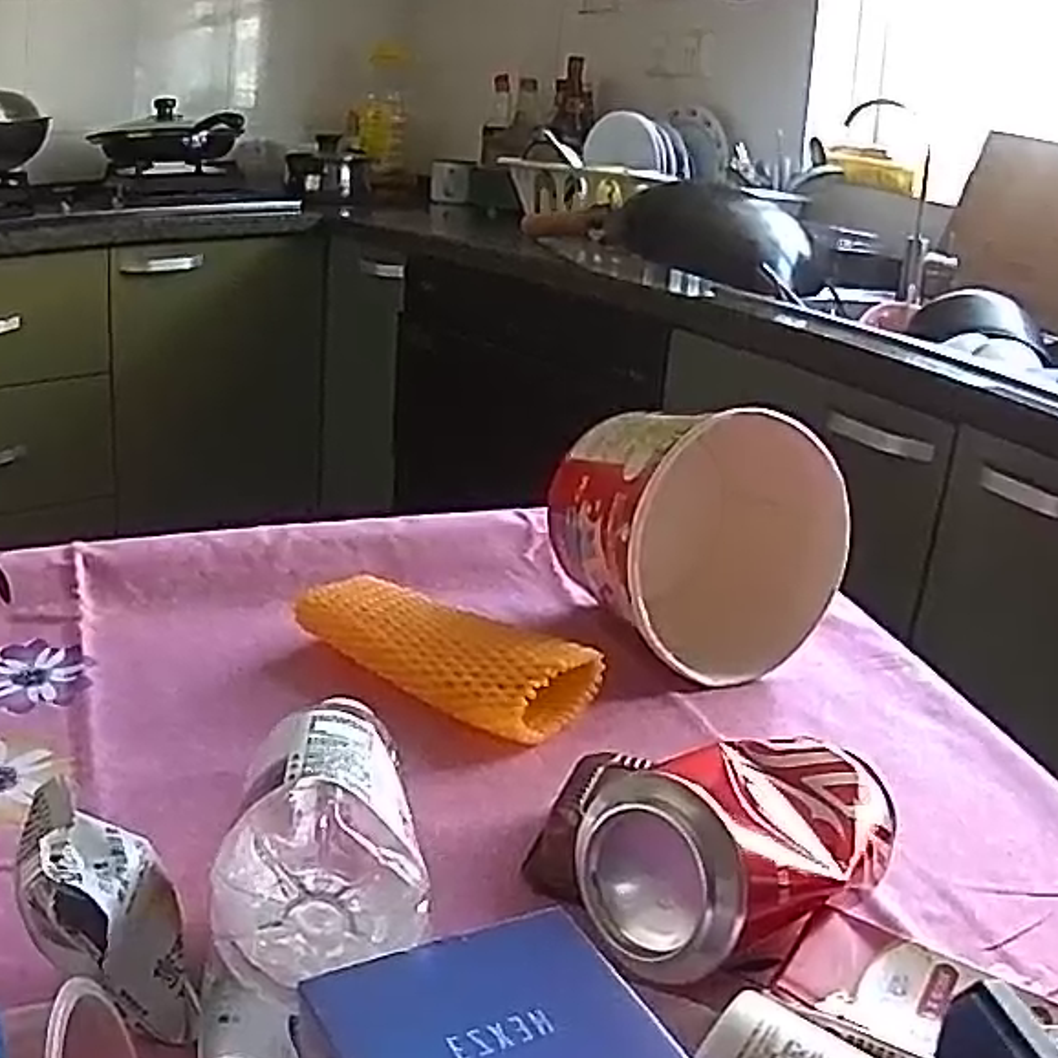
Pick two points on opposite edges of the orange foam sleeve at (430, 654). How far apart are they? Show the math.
Real span ≈ 14.5 cm
Endpoints: (296, 611), (586, 705)
Apparent span = √((586 - 296)² + (705 - 611)²) = 305 px
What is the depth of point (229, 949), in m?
0.296
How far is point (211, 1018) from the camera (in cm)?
30.0
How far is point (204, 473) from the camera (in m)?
1.942
